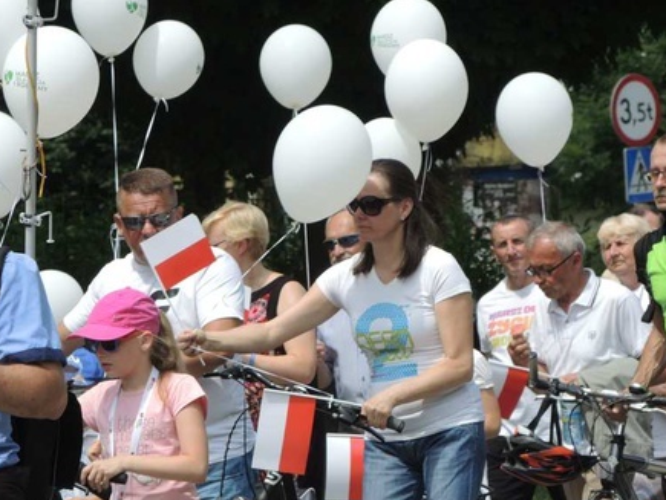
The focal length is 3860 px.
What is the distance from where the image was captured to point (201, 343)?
12948 millimetres

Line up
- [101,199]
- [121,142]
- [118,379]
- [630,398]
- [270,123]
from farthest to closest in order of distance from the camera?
[101,199], [121,142], [270,123], [630,398], [118,379]

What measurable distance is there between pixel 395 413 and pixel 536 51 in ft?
62.7

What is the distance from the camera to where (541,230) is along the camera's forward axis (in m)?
17.2

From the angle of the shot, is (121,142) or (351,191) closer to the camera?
(351,191)

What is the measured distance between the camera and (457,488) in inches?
512

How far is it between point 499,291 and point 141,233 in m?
4.36

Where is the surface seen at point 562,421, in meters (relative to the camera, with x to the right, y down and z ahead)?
(1.02, 0.76, 17.11)

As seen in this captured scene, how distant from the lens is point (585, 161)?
6586 centimetres

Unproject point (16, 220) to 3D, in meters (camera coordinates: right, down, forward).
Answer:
(-2.71, -0.25, 32.96)

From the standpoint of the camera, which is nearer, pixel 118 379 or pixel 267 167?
pixel 118 379

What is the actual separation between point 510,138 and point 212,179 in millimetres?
13643

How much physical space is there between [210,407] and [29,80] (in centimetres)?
232

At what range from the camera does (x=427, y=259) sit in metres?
13.2

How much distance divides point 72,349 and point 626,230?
5.79m

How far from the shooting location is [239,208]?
16.4 metres

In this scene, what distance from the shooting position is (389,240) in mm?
13292

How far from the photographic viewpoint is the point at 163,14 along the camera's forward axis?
3103 centimetres

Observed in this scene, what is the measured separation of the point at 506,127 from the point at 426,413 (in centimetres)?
916

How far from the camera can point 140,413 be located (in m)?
12.2

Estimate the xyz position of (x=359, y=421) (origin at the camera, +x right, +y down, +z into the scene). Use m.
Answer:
(0.09, 0.59, 13.26)

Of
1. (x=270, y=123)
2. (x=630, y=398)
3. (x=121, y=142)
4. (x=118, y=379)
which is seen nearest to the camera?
(x=118, y=379)
